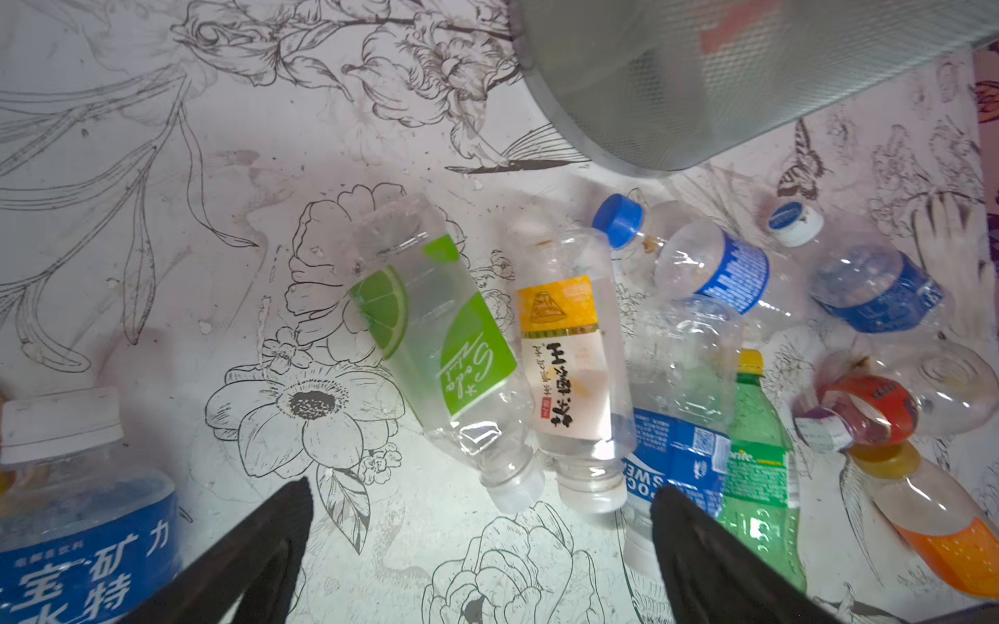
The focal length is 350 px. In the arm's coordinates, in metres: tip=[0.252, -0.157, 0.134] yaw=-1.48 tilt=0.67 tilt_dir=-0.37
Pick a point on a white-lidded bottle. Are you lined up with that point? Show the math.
White-lidded bottle: pixel (81, 540)
Where the gripper would land if lowered straight down: (413, 420)
Gap right in the image ≈ -0.120 m
Gap up in the image ≈ -0.021 m
Image right, in the arm's axes = (cos(yaw), sin(yaw)) = (cos(-1.48), sin(-1.48)) = (0.091, -0.996)
Image up, in the arm's axes = (-sin(yaw), cos(yaw)) = (0.996, 0.091)
Move = gap right × image right + gap up × image up = -0.120 × (0.091, -0.996) + (-0.021) × (0.996, 0.091) = (-0.032, 0.118) m
New position = tip + move = (0.252, -0.157) + (-0.032, 0.118) = (0.220, -0.039) m
Distance to move = √((-0.032)² + 0.118²) = 0.122 m
Lined up (within 0.02 m)? 0.122 ≥ 0.02, so no
